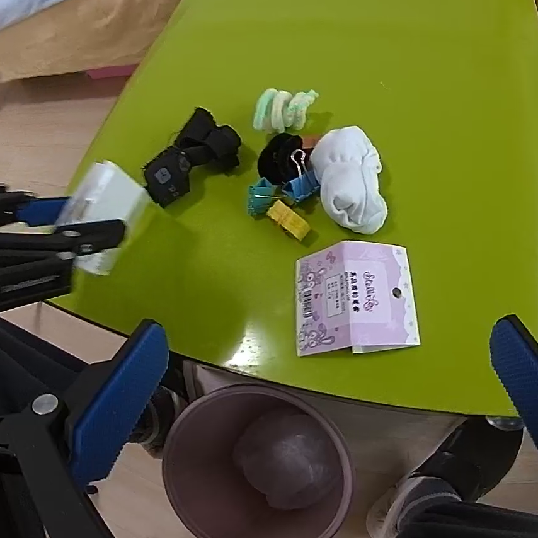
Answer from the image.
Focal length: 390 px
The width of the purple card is 0.07 meters.
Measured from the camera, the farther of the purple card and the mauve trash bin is the mauve trash bin.
